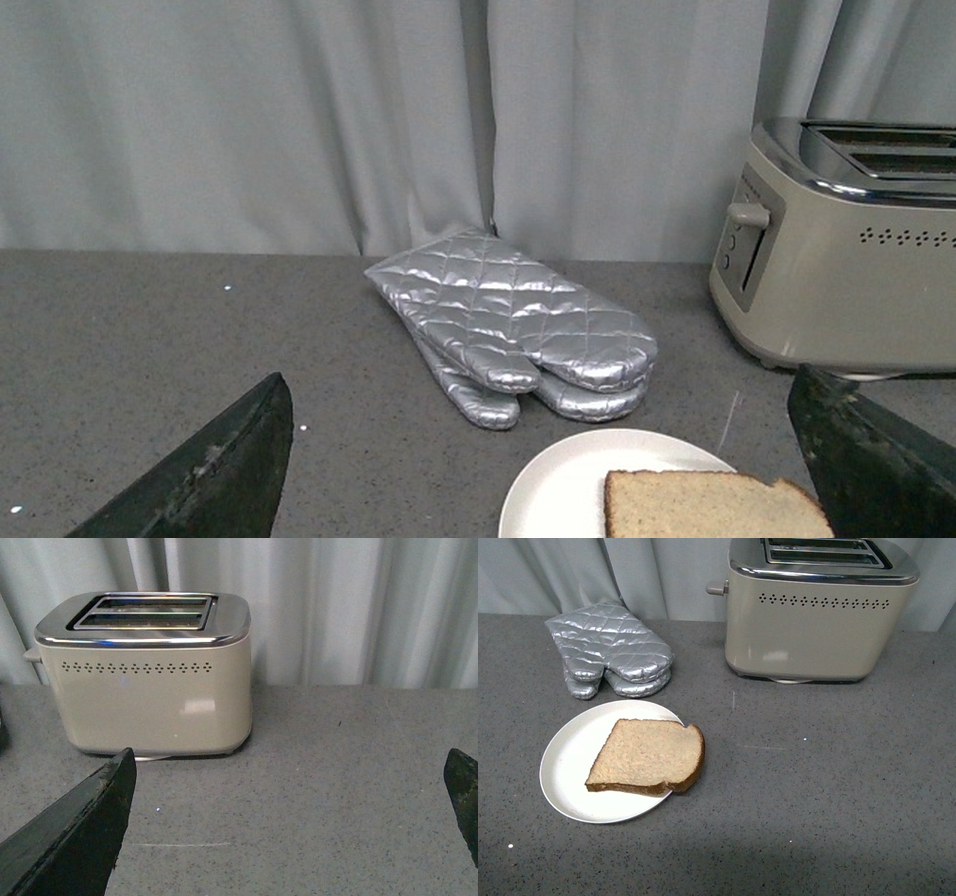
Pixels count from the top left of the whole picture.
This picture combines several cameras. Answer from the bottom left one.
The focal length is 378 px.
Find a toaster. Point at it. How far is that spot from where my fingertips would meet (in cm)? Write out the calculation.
Where the fingertips would meet: at (281, 758), depth: about 10.0 cm
Toaster: at (152, 674), depth: about 41.9 cm
Forward = object depth - fingertip depth = 41.9 - 10.0 = 31.9 cm
Right of the fingertips: about -11.8 cm
Down from the fingertips: about -2.2 cm
Total distance = sqrt(forward^2 + right^2 + down^2) = sqrt(31.9^2 + (-11.8)^2 + (-2.2)^2) = 34.1 cm
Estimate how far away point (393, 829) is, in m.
0.406
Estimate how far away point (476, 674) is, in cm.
64.3
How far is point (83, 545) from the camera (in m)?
0.539
